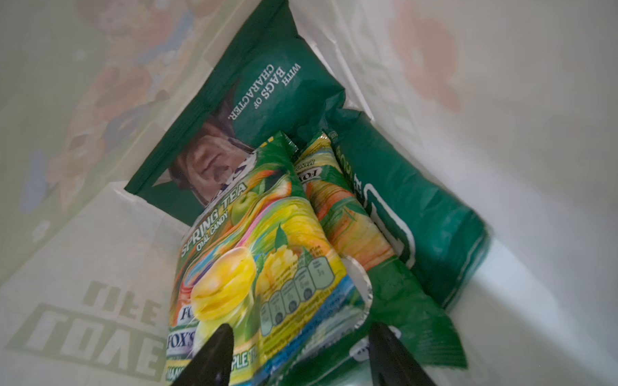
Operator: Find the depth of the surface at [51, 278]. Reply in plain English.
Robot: Its depth is about 5.1 in.
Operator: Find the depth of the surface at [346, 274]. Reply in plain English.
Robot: Its depth is about 3.6 in.
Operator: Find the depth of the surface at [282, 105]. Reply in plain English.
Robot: Its depth is about 7.4 in.
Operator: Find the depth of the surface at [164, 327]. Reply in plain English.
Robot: Its depth is about 6.2 in.
